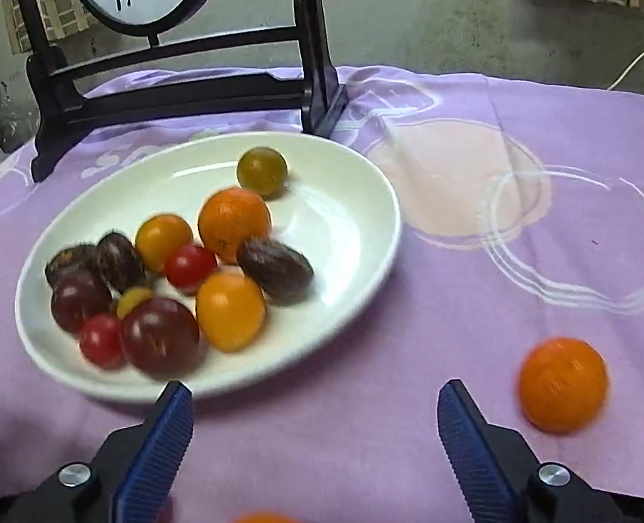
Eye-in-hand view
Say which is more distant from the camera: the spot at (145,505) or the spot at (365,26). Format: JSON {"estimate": "spot at (365,26)"}
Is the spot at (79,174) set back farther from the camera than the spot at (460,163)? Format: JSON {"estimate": true}
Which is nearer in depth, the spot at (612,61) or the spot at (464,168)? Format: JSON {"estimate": "spot at (464,168)"}
